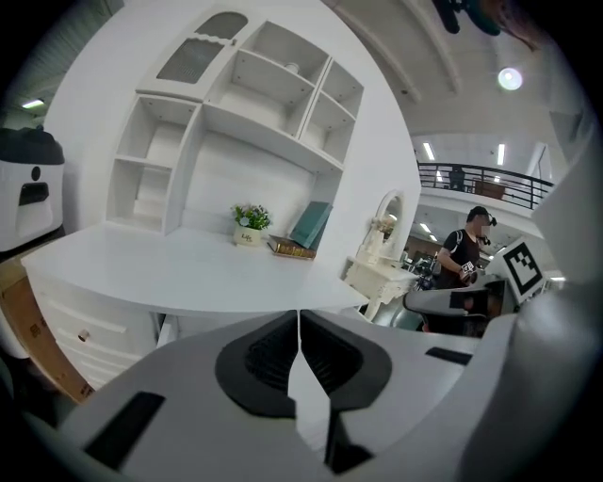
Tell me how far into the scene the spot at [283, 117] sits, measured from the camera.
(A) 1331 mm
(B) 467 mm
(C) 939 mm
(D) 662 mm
D
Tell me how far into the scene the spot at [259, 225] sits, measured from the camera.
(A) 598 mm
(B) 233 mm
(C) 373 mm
A
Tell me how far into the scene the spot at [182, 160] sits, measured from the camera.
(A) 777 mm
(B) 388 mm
B
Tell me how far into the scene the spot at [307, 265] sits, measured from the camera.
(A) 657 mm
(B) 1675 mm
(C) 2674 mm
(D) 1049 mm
A
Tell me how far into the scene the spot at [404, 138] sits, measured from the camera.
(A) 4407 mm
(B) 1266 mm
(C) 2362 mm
B
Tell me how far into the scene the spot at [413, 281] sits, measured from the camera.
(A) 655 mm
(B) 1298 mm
B
